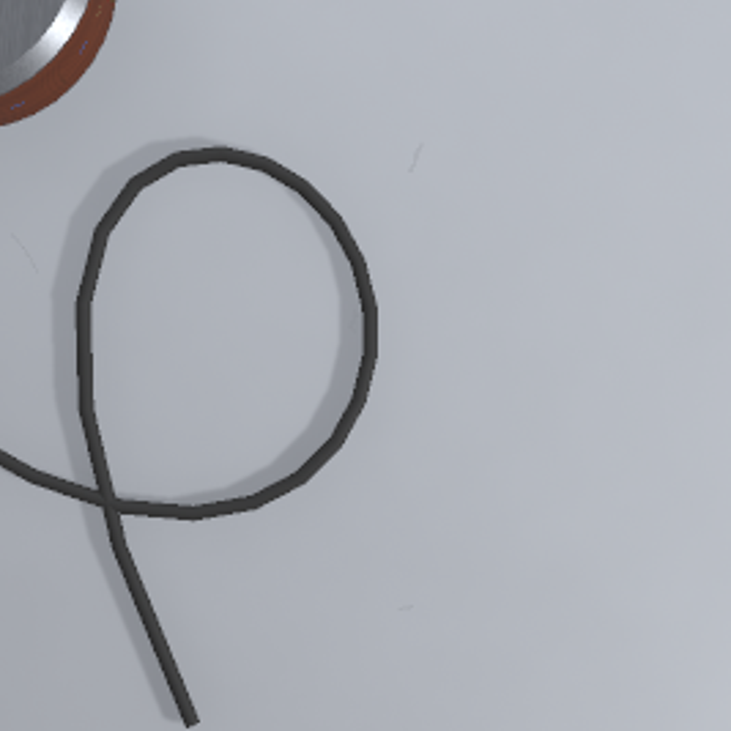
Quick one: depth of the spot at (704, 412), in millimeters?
Approximately 332 mm.
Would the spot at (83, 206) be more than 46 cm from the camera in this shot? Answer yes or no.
no
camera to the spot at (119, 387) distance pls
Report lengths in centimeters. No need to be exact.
It's about 33 cm away.
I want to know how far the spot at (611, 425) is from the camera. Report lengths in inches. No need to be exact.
About 13 in from the camera.
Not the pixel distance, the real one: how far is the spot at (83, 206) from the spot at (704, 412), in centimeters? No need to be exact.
Just about 19 cm.
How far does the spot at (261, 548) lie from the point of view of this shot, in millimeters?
Roughly 328 mm from the viewpoint.
